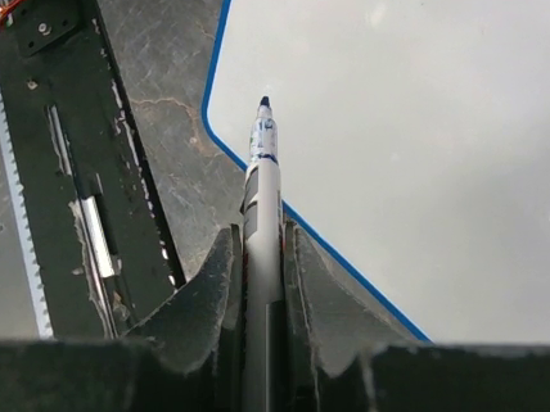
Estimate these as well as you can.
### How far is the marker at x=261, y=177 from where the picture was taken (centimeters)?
14.2 centimeters

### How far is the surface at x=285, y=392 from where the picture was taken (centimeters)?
9.3 centimeters

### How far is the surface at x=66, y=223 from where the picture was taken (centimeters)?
45.7 centimeters

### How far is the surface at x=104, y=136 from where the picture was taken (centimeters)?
46.4 centimeters

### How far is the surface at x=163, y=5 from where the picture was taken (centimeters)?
47.0 centimeters

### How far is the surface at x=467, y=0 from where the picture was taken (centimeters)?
23.2 centimeters

